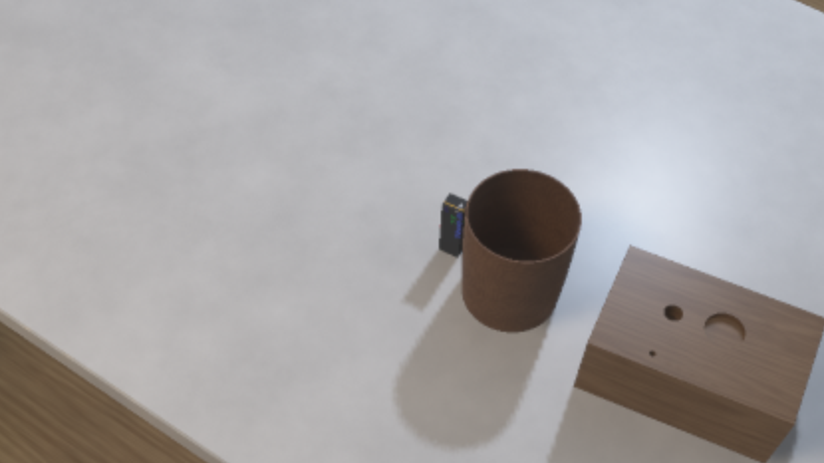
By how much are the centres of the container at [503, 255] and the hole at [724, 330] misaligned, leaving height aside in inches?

6.7

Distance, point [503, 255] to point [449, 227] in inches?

2.3

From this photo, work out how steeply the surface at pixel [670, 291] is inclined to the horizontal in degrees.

0

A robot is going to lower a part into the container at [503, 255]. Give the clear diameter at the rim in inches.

3.3

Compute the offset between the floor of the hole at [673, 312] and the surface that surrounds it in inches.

0.6

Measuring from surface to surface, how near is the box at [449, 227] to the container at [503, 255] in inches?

0.4

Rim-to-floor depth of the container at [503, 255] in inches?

4.0

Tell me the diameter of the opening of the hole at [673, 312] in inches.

0.6

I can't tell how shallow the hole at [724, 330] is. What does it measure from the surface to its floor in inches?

0.2

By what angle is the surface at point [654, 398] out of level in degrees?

90

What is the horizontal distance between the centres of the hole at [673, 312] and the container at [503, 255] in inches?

5.1

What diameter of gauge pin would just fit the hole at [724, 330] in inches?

1.2

